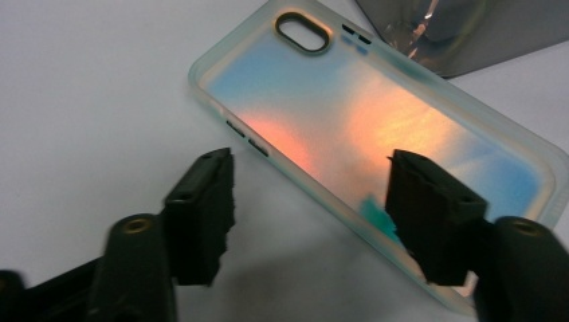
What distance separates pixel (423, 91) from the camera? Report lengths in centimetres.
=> 13.1 centimetres.
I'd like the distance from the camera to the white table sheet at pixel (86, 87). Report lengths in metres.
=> 0.139 metres.
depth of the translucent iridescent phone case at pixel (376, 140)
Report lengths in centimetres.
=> 12.2 centimetres.
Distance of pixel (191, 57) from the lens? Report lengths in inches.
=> 5.7 inches.
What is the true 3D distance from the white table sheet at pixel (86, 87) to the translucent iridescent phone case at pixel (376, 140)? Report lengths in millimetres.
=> 138 millimetres.
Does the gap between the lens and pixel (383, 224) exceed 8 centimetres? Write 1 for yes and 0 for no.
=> 1
